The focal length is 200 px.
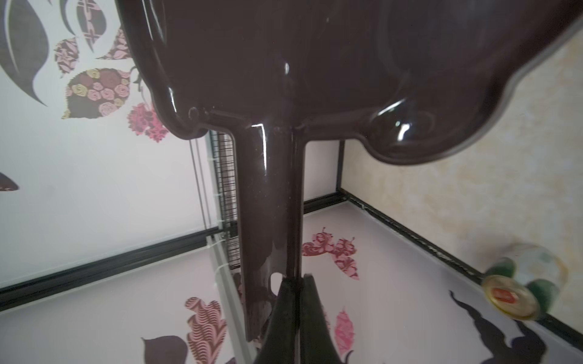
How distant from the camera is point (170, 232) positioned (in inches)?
20.64

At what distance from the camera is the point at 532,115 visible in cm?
30.7

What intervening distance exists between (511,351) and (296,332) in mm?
507

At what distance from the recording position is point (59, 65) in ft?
1.17

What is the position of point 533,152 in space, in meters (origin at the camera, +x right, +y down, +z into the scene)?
(0.367, -0.030, 0.313)

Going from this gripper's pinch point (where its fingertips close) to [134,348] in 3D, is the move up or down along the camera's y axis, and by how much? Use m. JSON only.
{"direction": "down", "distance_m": 0.228}

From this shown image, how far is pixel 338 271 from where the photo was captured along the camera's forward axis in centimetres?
49.1

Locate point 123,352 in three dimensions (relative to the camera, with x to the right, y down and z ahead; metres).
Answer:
(-0.288, 0.281, 0.343)

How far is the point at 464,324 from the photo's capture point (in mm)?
383

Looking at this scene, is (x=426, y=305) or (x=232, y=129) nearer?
(x=232, y=129)

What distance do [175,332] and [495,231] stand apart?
603 mm

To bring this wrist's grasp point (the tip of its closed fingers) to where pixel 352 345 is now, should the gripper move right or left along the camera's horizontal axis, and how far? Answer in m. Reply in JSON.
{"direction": "right", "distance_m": 0.101}

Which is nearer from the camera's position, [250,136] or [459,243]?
[250,136]

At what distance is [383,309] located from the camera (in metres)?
0.41

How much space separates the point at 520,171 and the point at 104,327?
761 mm

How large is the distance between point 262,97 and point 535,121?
0.44 meters

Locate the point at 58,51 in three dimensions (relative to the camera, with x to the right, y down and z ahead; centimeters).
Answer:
(-40.8, -19.8, 35.1)

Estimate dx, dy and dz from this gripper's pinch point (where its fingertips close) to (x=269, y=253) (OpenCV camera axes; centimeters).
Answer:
(-1.1, -1.6, 0.2)

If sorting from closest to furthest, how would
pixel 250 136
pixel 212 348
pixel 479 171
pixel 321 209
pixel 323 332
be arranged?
pixel 323 332, pixel 250 136, pixel 212 348, pixel 479 171, pixel 321 209

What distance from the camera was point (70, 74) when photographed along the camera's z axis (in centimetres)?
36.5

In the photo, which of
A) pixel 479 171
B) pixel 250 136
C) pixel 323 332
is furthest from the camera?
pixel 479 171

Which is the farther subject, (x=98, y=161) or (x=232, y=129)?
(x=98, y=161)

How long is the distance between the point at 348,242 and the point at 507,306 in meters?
0.33

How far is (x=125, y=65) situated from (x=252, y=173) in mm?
481

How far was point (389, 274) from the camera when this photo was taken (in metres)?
0.48

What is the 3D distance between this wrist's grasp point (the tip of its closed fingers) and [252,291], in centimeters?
2.2

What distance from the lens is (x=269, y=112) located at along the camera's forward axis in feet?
0.28
